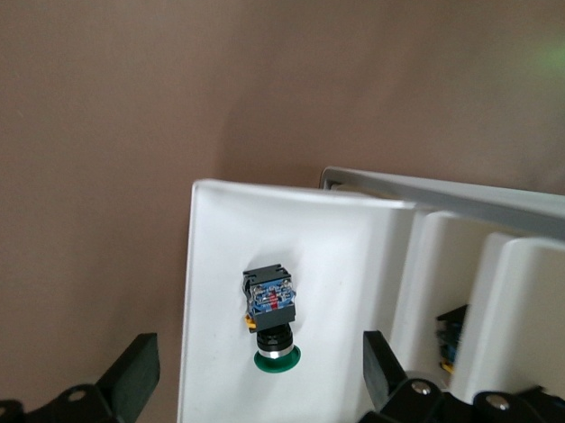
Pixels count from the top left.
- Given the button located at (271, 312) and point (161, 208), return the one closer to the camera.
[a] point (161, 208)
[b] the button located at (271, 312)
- b
